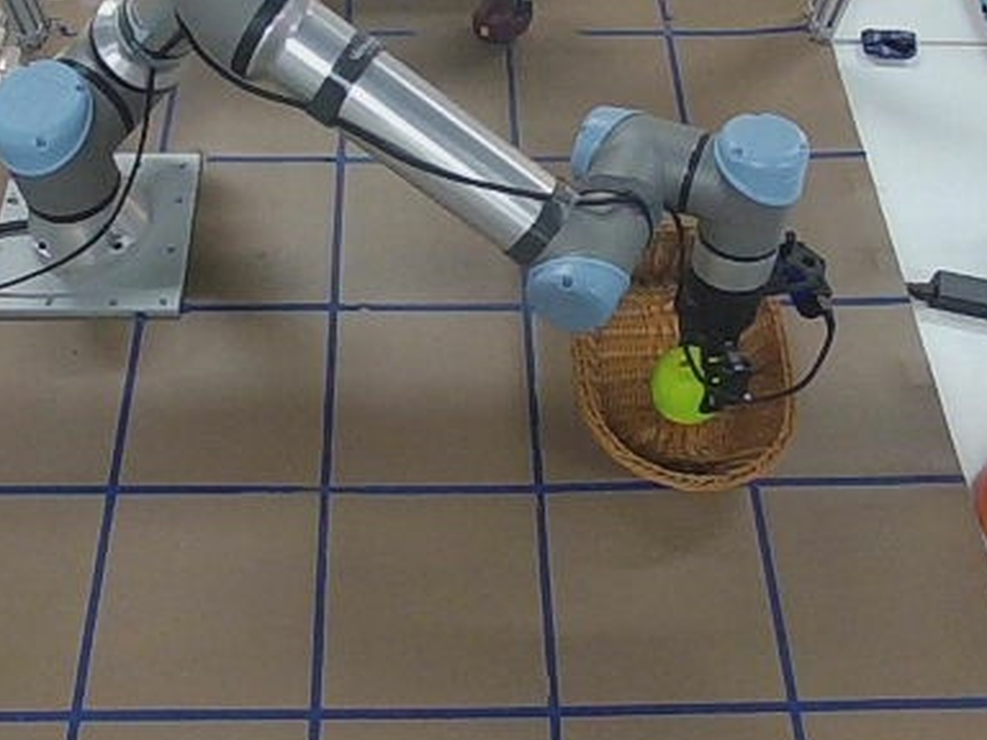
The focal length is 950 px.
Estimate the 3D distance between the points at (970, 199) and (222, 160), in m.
1.061
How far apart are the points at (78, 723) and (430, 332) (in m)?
0.572
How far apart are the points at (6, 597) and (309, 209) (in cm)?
59.2
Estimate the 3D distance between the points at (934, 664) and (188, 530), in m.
0.790
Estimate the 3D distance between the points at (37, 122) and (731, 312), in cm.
74.9
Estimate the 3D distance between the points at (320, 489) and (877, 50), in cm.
112.8
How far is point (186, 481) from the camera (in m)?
1.070
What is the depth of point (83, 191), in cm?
108.7
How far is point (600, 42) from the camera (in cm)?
141.3
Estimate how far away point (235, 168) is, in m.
1.299
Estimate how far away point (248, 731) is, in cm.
93.8
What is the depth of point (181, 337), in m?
1.167
